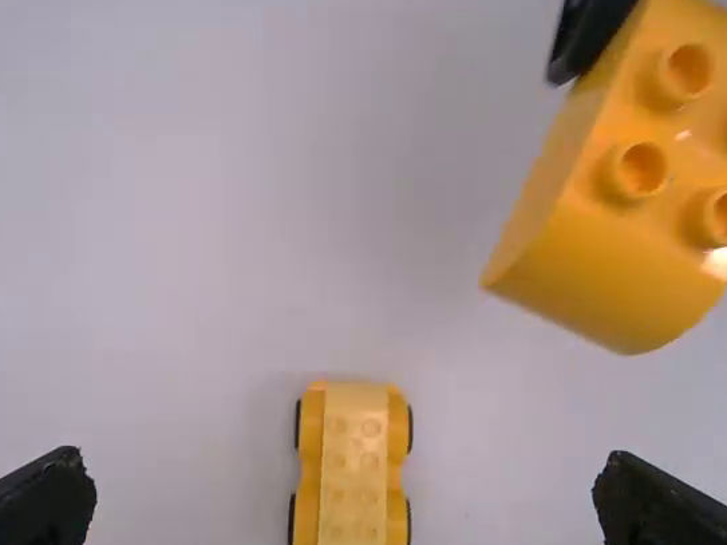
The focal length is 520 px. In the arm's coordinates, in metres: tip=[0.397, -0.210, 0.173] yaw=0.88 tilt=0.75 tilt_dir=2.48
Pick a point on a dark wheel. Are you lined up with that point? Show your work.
Dark wheel: at (291, 520)
Going straight down, the gripper lands at: (352, 461)
Error right in the picture: about -0.031 m
Error up in the picture: about -0.028 m
Picture right, in the arm's axes = (cos(yaw), sin(yaw)) = (cos(0.88), sin(0.88)) = (0.637, 0.771)
Picture up, in the arm's axes = (-sin(yaw), cos(yaw)) = (-0.771, 0.637)
Move = error right * picture right + error up * picture up = -0.031 * (0.637, 0.771) + (-0.028) * (-0.771, 0.637) = (0.002, -0.042) m
Goal = tip + move = (0.397, -0.210) + (0.002, -0.042) = (0.399, -0.252) m
Distance to move = sqrt(0.002^2 + (-0.042)^2) = 0.042 m
Lined up (within 0.02 m)? 0.042 >= 0.02, so no
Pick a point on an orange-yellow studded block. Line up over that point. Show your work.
Orange-yellow studded block: at (629, 230)
Going straight down, the gripper lands at: (352, 461)
Error right in the picture: about 0.045 m
Error up in the picture: about 0.037 m
Picture right, in the arm's axes = (cos(yaw), sin(yaw)) = (cos(0.88), sin(0.88)) = (0.637, 0.771)
Picture up, in the arm's axes = (-sin(yaw), cos(yaw)) = (-0.771, 0.637)
Move = error right * picture right + error up * picture up = 0.045 * (0.637, 0.771) + 0.037 * (-0.771, 0.637) = (0.000, 0.058) m
Goal = tip + move = (0.397, -0.210) + (0.000, 0.058) = (0.397, -0.152) m
Distance to move = sqrt(0.000^2 + 0.058^2) = 0.058 m
Lined up already (within 0.02 m)? 0.058 >= 0.02, so no
